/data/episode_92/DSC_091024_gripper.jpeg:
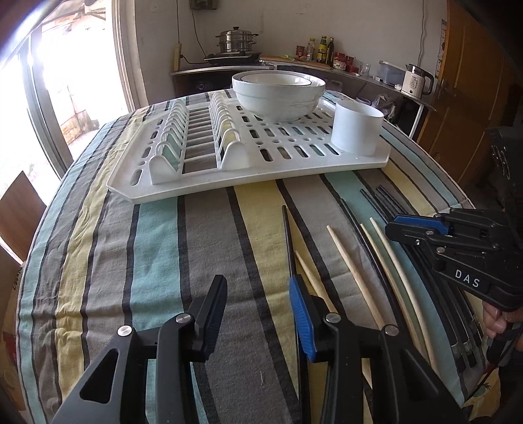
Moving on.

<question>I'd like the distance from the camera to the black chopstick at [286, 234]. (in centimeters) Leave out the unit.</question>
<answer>16.9</answer>
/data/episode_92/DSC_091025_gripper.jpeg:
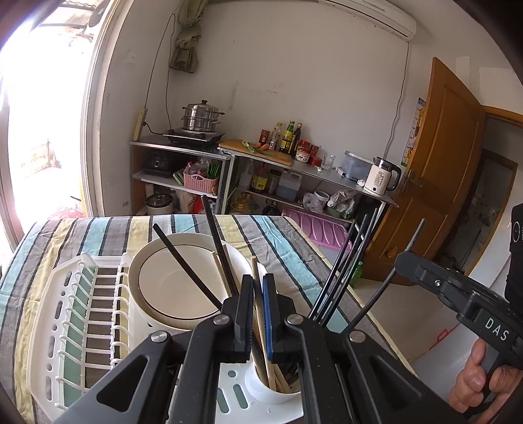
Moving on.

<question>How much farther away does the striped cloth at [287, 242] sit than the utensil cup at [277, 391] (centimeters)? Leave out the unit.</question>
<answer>33.9</answer>
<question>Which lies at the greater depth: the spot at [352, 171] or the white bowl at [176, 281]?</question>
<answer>spot at [352, 171]</answer>
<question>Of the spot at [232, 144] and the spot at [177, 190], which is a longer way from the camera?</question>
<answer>spot at [177, 190]</answer>
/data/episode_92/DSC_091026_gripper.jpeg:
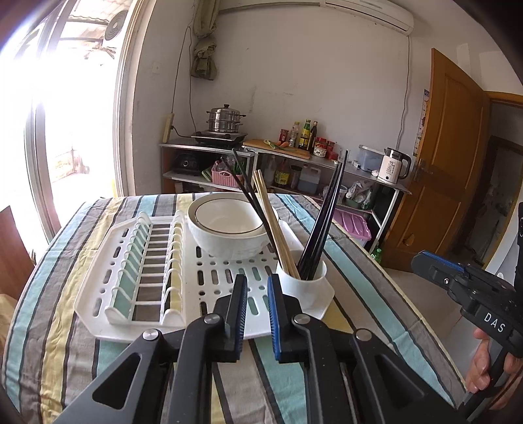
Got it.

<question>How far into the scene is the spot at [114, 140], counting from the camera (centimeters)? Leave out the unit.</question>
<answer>98.5</answer>
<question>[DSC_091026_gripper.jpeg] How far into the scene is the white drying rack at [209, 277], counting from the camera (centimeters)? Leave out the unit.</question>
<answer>30.4</answer>
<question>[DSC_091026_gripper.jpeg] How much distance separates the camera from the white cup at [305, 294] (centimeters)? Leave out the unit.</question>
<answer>25.0</answer>
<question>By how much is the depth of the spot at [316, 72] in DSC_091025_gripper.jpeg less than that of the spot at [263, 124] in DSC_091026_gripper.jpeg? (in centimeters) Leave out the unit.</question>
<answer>40.1</answer>
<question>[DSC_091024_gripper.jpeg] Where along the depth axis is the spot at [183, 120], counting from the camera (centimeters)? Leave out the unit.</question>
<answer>30.3</answer>
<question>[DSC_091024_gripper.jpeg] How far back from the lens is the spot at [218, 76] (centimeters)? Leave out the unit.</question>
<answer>114.9</answer>
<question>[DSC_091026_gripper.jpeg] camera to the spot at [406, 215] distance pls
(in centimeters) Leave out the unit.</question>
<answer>126.5</answer>
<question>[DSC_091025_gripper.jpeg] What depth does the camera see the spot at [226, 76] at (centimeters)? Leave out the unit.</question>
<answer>123.1</answer>
